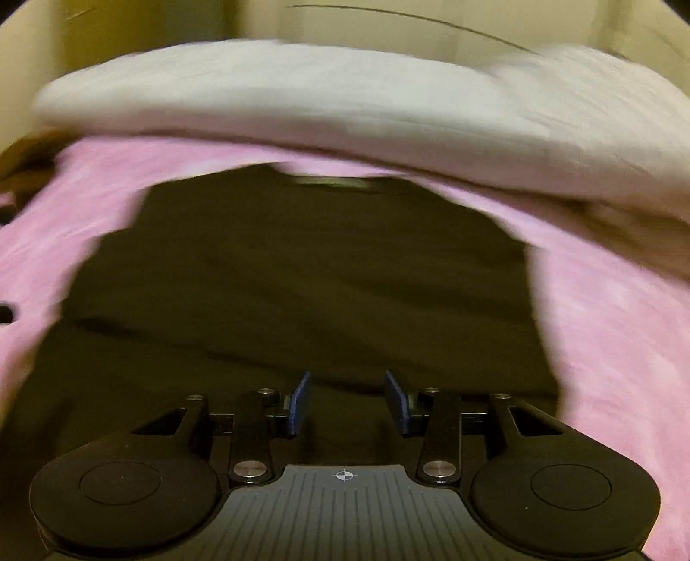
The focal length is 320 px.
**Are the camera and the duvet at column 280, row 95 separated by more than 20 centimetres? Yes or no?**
yes

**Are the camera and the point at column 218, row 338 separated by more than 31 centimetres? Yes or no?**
no

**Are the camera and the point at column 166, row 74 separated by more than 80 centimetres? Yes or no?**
no

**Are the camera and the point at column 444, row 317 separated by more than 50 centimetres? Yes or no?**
no

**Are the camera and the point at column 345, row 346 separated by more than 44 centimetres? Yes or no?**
no

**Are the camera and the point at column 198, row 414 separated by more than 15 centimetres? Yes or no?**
no

